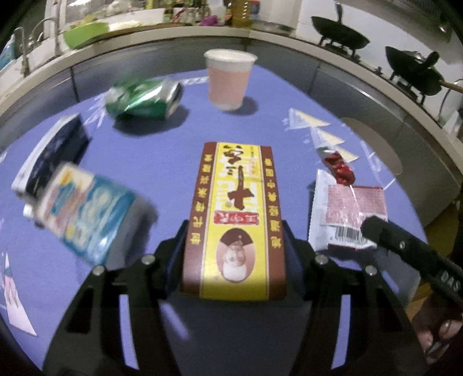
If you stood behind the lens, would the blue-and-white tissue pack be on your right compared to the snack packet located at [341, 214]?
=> No.
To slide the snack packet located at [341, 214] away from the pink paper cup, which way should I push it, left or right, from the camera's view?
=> Right.
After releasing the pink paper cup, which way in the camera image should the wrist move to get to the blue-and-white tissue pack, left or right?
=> Left.
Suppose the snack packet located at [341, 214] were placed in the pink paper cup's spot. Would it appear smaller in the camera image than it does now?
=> Yes.
